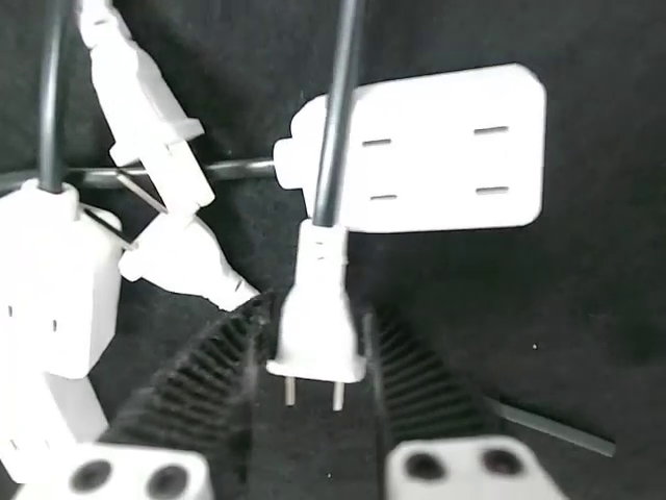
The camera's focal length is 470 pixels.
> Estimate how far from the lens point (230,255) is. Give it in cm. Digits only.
14.0
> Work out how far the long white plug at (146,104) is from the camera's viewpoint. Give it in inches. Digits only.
4.2
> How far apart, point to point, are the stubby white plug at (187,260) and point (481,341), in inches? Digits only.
3.6
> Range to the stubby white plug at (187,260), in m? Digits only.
0.128
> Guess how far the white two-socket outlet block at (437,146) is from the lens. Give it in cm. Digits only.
10.1
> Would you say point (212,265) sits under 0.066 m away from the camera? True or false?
False
